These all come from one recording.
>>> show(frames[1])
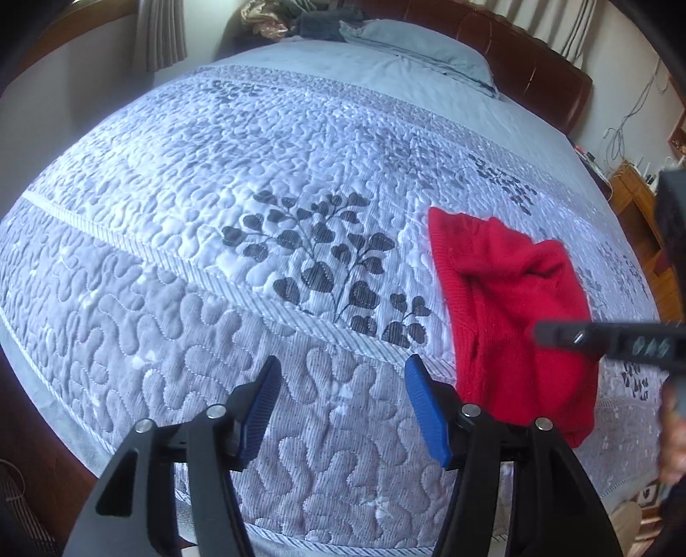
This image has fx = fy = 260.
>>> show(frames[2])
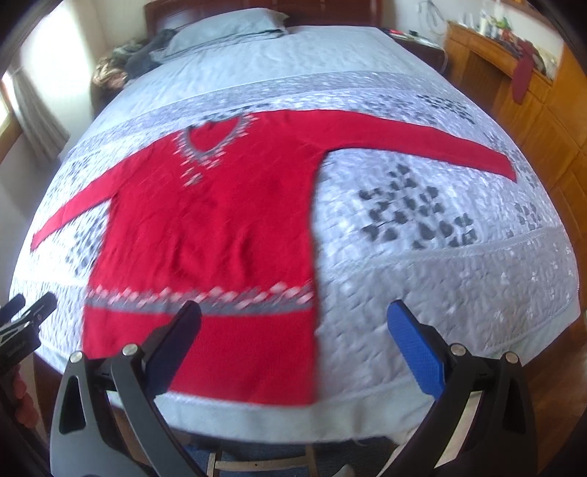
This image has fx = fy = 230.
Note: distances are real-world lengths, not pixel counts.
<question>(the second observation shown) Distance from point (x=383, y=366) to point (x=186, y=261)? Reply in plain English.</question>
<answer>As the crow flies, point (x=186, y=261) to point (x=383, y=366) is 27.6 centimeters.</answer>
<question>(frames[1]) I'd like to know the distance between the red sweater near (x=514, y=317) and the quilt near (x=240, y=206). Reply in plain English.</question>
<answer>Going straight from the red sweater near (x=514, y=317) to the quilt near (x=240, y=206) covers 29.2 centimeters.</answer>
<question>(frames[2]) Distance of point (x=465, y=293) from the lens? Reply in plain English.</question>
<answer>The depth at point (x=465, y=293) is 22.3 centimeters.</answer>
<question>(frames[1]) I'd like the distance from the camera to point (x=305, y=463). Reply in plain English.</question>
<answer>The z-distance from the camera to point (x=305, y=463) is 13.9 centimeters.</answer>
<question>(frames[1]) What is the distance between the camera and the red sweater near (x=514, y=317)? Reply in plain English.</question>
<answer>Measured from the camera, the red sweater near (x=514, y=317) is 22.6 centimeters away.</answer>
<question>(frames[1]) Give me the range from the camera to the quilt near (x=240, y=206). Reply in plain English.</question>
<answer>The camera is separated from the quilt near (x=240, y=206) by 22.7 centimeters.</answer>
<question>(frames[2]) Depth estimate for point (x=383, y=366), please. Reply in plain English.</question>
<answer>The distance from the camera to point (x=383, y=366) is 20.2 centimeters.</answer>
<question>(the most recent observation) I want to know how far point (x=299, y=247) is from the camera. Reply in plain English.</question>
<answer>The camera is separated from point (x=299, y=247) by 27.6 centimeters.</answer>
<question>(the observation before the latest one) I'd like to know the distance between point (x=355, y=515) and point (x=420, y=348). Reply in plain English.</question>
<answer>The vector from point (x=355, y=515) to point (x=420, y=348) has a length of 13.7 centimeters.</answer>
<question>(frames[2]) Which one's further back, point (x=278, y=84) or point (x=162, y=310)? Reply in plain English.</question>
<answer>As for point (x=278, y=84) and point (x=162, y=310), the farther away is point (x=278, y=84).</answer>
